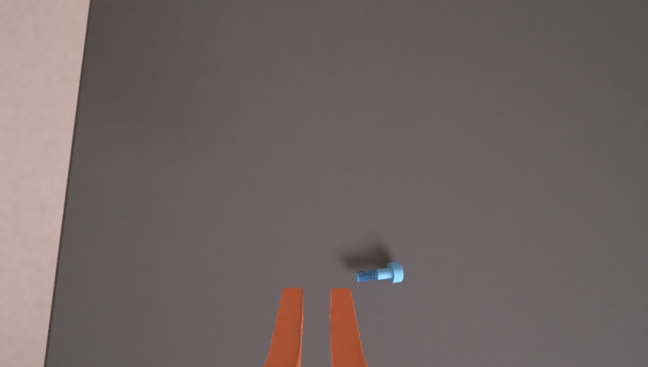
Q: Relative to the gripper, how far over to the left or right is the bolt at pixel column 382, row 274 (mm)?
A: Should be 36mm to the right.
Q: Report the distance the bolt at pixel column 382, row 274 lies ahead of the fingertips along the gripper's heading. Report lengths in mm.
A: Around 62mm forward.
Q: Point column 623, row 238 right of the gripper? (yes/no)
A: Yes
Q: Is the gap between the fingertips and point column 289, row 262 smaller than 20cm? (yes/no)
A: Yes
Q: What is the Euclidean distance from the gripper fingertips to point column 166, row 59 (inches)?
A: About 6.0in from point column 166, row 59.
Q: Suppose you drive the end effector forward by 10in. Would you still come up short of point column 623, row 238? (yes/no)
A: No
